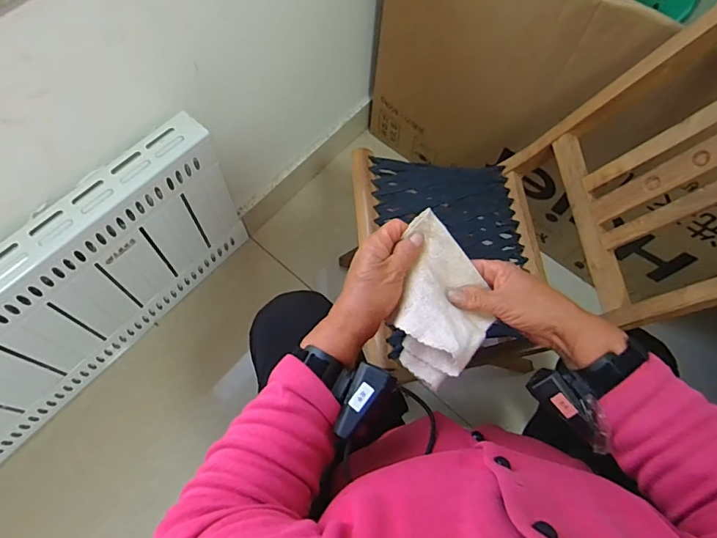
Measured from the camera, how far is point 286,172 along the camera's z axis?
110.7 cm

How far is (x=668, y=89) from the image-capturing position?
0.63m

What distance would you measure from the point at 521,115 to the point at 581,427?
24.54 inches

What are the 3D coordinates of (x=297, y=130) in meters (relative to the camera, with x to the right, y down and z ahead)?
(-0.141, -0.319, 1.070)

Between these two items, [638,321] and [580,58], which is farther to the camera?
[580,58]

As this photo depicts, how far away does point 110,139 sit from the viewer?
2.265ft

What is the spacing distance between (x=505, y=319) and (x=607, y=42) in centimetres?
48.5

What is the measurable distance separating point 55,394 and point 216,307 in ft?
1.24

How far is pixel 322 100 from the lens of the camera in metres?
1.09

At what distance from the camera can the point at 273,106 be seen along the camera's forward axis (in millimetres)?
987

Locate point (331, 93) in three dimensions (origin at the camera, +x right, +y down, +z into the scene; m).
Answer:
(-0.065, -0.414, 1.094)

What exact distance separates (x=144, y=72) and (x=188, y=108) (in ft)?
0.35

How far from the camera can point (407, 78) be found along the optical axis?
3.391ft

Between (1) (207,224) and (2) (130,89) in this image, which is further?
(1) (207,224)

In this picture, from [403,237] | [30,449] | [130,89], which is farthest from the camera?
[30,449]

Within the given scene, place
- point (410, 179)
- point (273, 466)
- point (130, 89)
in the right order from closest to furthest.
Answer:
point (273, 466) < point (130, 89) < point (410, 179)

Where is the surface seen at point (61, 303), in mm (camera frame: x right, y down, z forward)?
(-433, 51, 675)

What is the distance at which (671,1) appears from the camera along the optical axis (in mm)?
885

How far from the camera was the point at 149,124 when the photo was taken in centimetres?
72.3

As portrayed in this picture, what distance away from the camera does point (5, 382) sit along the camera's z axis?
2.273ft

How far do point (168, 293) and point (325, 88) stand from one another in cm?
58.0

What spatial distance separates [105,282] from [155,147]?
227 millimetres

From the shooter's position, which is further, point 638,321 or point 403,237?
point 638,321
